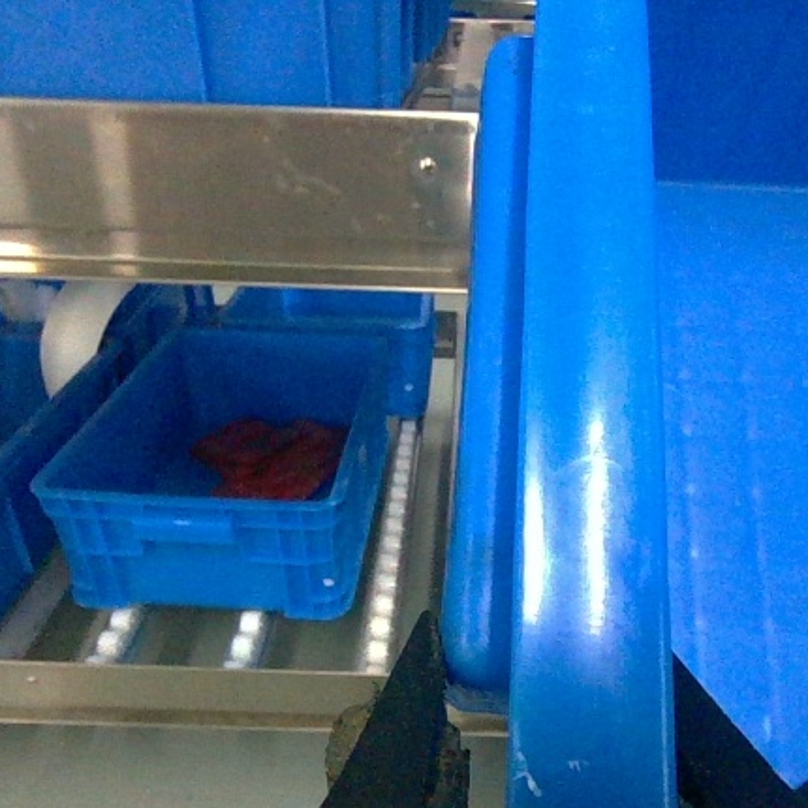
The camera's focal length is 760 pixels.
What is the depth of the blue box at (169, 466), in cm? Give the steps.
Actual size ≈ 36.5 cm
Edge pixels: (53, 460), (381, 479)
Size in pixels = √((381 - 53)² + (479 - 460)²) = 329 px
Depth = focal length × actual size / size in pixels = 760 × 36.5 / 329 = 84.3 cm
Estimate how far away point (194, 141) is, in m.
0.385
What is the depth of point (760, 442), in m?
0.248
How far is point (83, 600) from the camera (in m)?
0.827
